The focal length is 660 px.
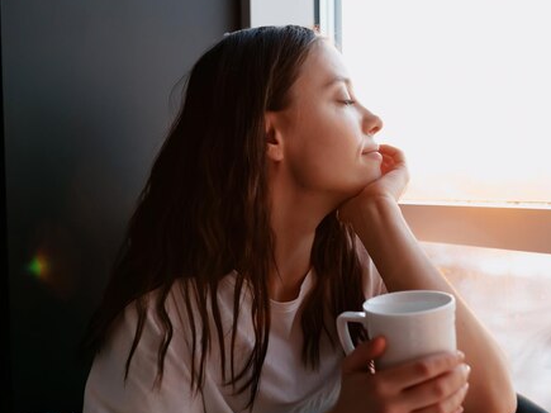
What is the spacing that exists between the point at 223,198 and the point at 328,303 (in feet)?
0.82

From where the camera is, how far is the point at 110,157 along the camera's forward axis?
52.1 inches

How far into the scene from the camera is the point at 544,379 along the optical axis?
4.06 feet

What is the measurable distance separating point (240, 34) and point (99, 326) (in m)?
0.51

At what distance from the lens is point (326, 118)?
39.4 inches

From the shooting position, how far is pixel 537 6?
46.4 inches

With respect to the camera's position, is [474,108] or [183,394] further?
[474,108]

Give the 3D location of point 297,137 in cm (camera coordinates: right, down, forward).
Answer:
(3, -11, 101)

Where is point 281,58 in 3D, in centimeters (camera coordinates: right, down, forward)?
(1, -23, 103)

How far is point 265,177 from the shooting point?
103cm

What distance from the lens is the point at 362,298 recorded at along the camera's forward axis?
1.15 m

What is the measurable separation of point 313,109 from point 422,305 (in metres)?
0.42

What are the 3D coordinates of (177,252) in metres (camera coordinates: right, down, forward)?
(-0.15, 0.07, 1.02)

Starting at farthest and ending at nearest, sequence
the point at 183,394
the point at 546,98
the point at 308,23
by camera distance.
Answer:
the point at 308,23, the point at 546,98, the point at 183,394

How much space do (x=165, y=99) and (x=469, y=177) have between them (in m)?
0.66

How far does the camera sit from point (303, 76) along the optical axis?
1.02 metres

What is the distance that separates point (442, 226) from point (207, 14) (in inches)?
27.1

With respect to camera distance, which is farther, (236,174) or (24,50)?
(24,50)

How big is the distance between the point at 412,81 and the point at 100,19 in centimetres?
66

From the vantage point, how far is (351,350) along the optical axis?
0.75 metres

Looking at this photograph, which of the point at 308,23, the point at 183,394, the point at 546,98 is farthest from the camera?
the point at 308,23

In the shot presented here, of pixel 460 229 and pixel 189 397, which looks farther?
pixel 460 229

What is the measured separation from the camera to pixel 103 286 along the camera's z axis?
4.31 ft
